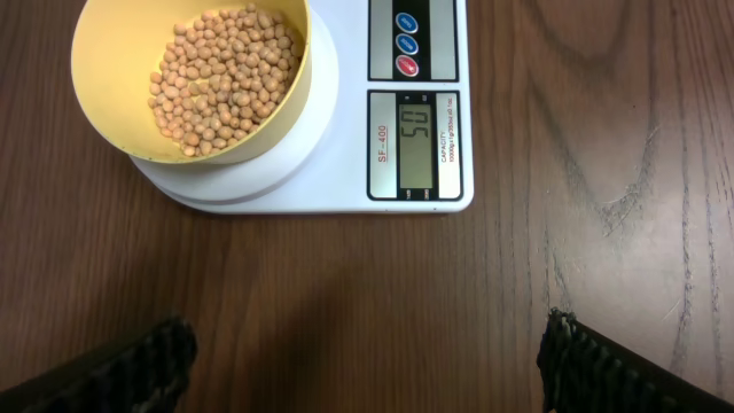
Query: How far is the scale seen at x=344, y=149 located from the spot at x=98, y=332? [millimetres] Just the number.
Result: 198
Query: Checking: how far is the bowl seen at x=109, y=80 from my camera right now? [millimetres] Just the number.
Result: 190
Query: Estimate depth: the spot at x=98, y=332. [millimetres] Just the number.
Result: 237
